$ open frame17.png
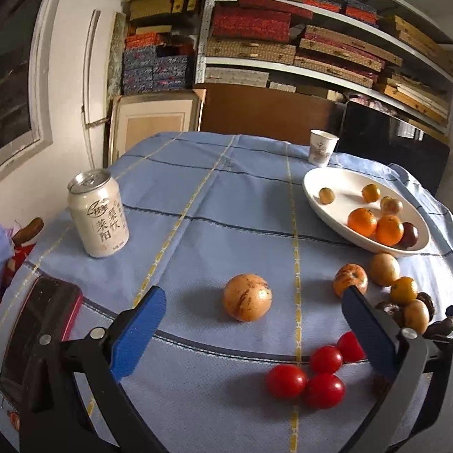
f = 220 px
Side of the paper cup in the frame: right.
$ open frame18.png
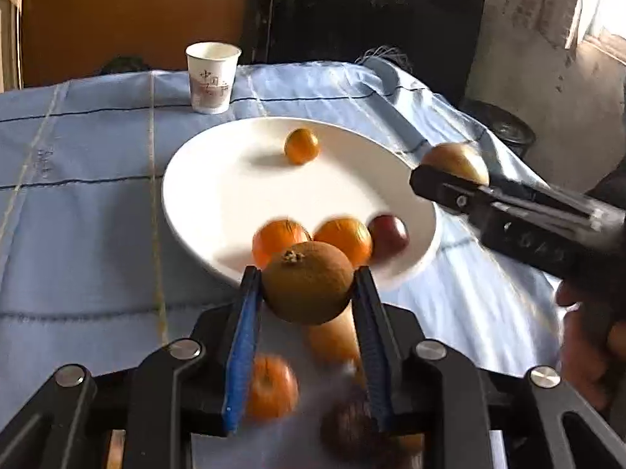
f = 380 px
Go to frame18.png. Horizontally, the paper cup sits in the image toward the left.
